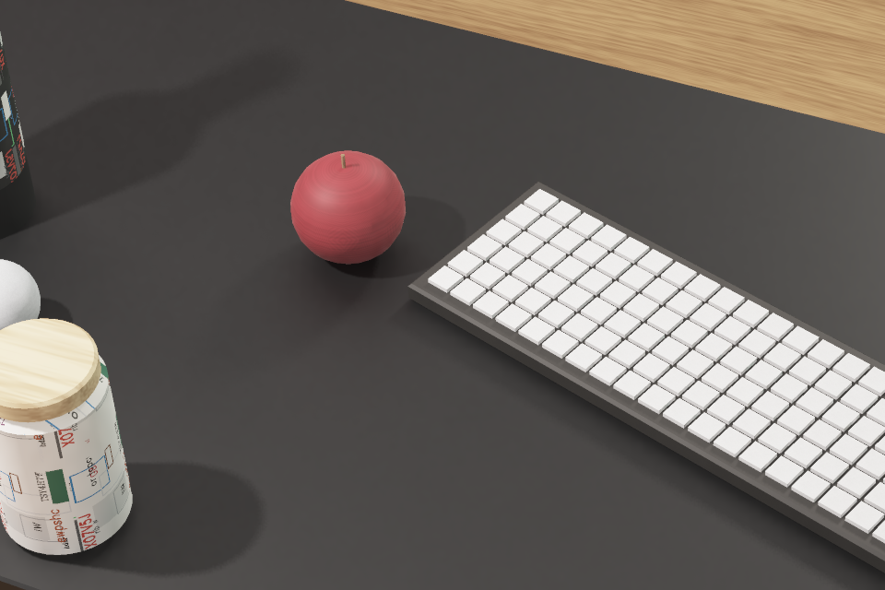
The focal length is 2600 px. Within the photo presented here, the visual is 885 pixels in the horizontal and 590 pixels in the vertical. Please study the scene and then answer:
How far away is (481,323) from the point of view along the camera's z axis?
163.4 cm

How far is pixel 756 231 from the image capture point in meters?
1.70

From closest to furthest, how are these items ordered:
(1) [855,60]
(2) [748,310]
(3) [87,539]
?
(3) [87,539], (2) [748,310], (1) [855,60]

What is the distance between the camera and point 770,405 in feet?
5.13

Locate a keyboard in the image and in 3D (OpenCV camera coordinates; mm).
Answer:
(678, 359), at (146, 40, 1601)

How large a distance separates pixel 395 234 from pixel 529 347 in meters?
0.13

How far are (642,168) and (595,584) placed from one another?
36.7 centimetres

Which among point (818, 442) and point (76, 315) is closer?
point (818, 442)

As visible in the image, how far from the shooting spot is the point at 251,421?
5.254ft

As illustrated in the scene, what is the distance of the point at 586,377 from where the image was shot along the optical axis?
62.76 inches

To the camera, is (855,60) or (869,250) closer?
(869,250)

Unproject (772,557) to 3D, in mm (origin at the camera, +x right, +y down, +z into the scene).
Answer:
(191, 151, 1500)

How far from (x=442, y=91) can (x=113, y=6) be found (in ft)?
0.88

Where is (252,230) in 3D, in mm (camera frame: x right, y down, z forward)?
(-127, -43, 1730)

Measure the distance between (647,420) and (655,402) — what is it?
1.3 centimetres

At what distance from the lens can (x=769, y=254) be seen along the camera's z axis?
5.531 feet

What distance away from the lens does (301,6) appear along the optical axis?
1905 mm

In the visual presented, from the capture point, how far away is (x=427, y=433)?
1586 mm
